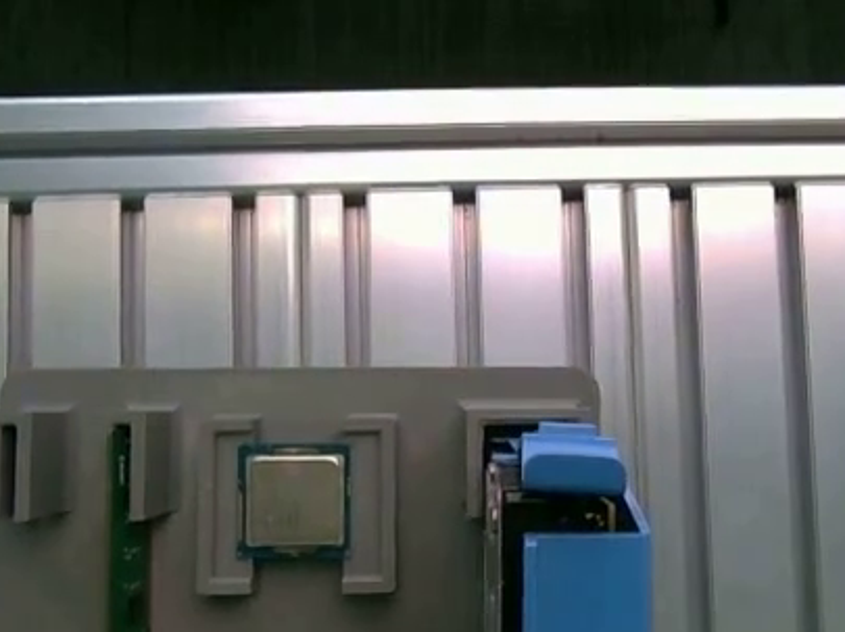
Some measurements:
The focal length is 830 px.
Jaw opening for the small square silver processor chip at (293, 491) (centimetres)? 3.2 cm.
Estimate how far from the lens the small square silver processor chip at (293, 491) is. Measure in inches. 10.5 in.
